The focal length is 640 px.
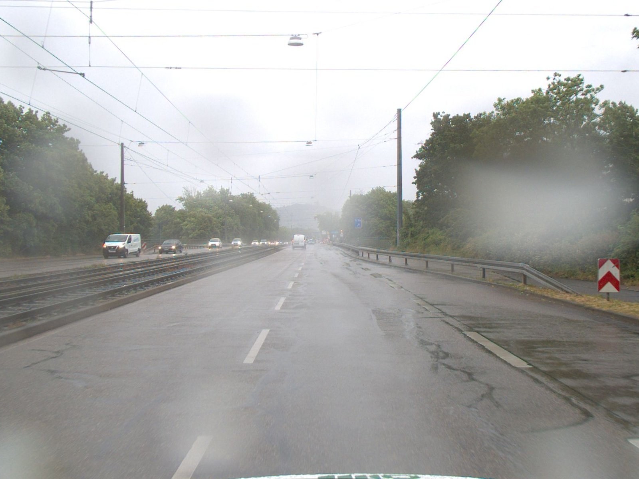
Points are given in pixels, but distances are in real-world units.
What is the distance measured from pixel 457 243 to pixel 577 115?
981 cm

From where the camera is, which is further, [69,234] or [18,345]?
[69,234]

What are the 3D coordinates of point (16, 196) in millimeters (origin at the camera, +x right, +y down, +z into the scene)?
(-25190, -3412, 54375)

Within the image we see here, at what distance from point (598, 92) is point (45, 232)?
143 feet

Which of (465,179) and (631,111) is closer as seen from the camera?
(631,111)

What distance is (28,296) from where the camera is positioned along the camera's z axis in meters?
16.8

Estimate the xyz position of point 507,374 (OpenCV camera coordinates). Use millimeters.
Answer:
(2213, 1513, 7552)

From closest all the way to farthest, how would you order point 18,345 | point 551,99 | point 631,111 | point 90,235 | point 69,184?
point 18,345
point 631,111
point 551,99
point 69,184
point 90,235

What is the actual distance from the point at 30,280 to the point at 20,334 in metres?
14.0

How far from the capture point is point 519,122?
33.3 meters

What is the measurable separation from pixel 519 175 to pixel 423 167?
13020mm

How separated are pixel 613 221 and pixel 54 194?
43.8m

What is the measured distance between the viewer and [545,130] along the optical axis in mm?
36805

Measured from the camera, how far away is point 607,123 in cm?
3462

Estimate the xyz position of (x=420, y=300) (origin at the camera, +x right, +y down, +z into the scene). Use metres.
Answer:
(2.61, 1.50, 16.52)

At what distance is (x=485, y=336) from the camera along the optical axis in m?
10.5

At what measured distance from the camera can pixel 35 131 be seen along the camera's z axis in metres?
54.9

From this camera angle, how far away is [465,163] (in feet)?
155

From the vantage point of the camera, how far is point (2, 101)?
5317 cm

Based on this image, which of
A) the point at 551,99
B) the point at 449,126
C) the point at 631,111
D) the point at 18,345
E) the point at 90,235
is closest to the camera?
the point at 18,345

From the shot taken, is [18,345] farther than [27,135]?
No

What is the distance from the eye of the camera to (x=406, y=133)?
59.5m

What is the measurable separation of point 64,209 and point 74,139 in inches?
510
